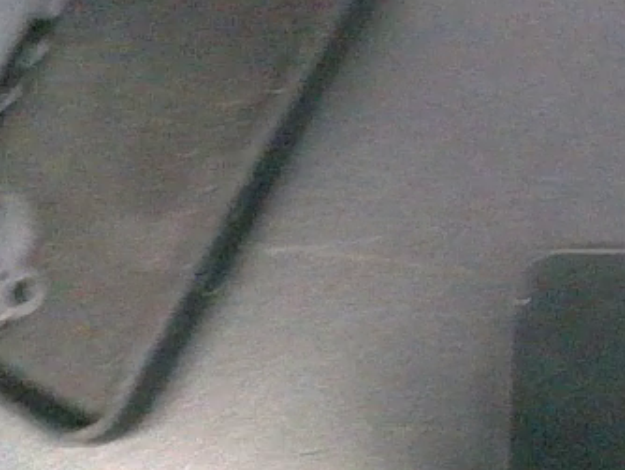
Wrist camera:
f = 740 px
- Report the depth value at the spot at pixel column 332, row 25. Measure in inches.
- 7.2 inches
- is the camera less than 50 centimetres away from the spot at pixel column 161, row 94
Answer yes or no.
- Yes
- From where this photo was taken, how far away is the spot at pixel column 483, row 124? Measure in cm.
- 16.7 centimetres
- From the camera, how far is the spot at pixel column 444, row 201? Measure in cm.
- 16.5 centimetres
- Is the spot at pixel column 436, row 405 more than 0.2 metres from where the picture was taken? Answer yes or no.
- No
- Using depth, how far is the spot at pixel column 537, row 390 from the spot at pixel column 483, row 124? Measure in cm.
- 6.1 centimetres
